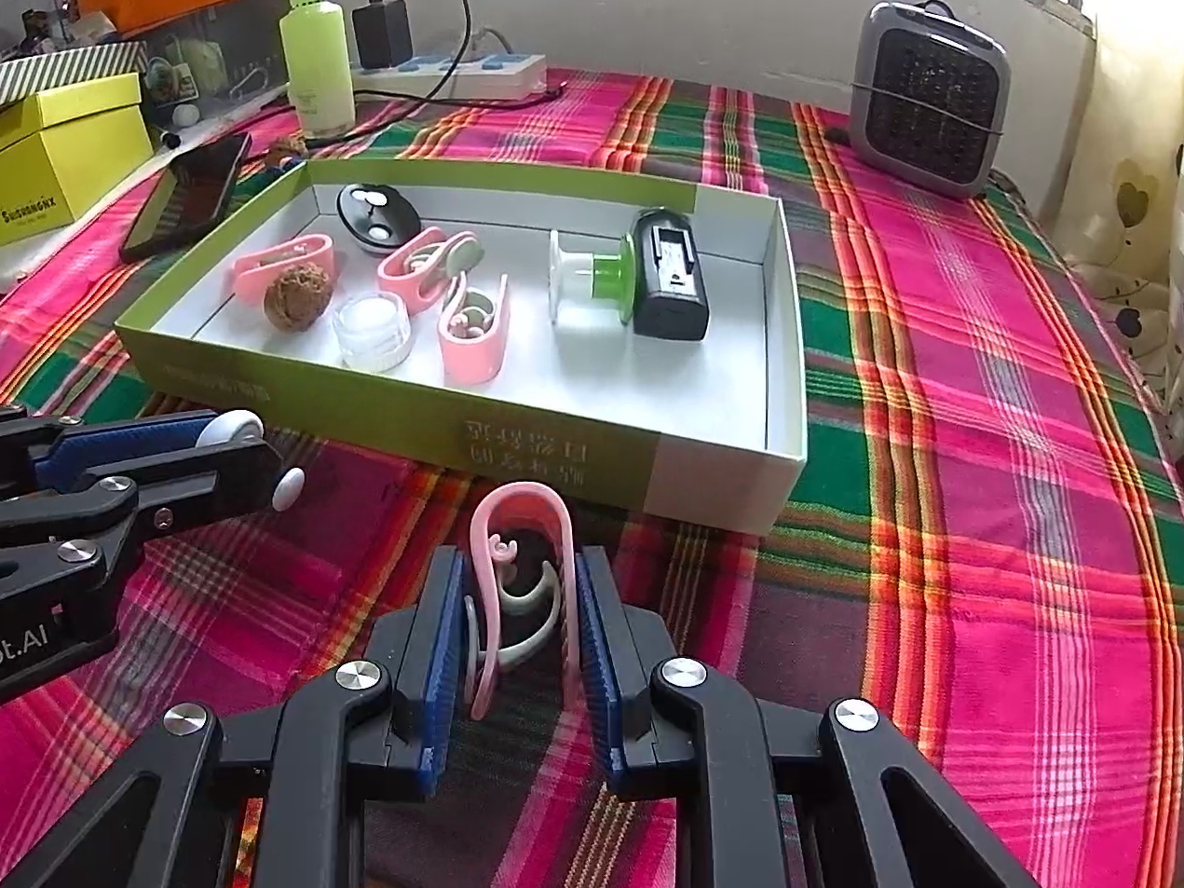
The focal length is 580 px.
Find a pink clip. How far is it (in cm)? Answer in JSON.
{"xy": [254, 273], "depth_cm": 23.0}
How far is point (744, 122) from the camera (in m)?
0.385
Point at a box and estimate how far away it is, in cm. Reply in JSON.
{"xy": [684, 449], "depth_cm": 13.4}
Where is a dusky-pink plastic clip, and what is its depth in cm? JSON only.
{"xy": [471, 319], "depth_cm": 20.6}
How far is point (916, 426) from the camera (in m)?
0.172
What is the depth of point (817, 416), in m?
0.180
